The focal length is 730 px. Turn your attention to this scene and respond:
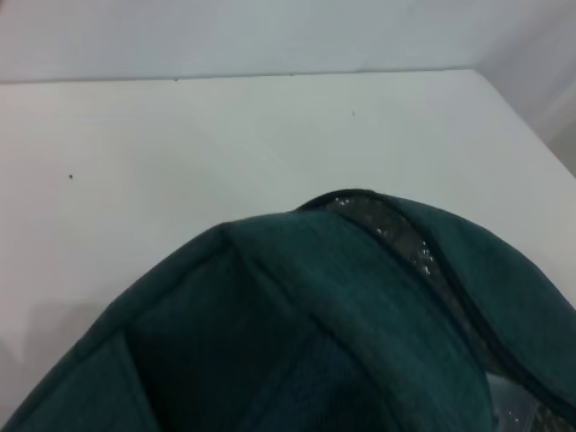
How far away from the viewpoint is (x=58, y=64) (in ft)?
1.383

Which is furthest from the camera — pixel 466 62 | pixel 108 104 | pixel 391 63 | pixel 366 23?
pixel 466 62

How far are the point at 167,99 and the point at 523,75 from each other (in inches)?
26.48

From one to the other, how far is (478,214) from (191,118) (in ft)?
0.950

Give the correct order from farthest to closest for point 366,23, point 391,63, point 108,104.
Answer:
point 391,63 > point 366,23 > point 108,104

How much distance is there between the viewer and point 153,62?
1.557 ft

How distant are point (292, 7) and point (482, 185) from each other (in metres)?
0.277

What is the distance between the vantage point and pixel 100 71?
1.479 ft

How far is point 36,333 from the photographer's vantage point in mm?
328

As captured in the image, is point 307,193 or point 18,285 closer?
point 18,285

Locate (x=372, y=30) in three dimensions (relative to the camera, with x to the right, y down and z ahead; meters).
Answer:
(0.071, -0.157, 0.620)

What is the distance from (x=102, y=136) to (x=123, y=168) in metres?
0.024

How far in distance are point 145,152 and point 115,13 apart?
0.083 m

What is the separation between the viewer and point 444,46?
29.57 inches

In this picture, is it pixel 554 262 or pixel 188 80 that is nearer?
pixel 188 80

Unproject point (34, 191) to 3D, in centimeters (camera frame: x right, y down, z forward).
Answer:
(-12.9, -1.3, 37.6)

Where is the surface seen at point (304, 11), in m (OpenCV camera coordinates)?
(0.012, -0.148, 0.529)

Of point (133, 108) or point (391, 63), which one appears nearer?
point (133, 108)

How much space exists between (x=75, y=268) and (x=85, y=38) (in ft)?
0.452

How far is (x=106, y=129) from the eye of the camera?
0.436m

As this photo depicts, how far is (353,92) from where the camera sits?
651 millimetres

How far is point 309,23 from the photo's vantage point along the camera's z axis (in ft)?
1.798

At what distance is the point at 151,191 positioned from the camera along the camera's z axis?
16.83 inches
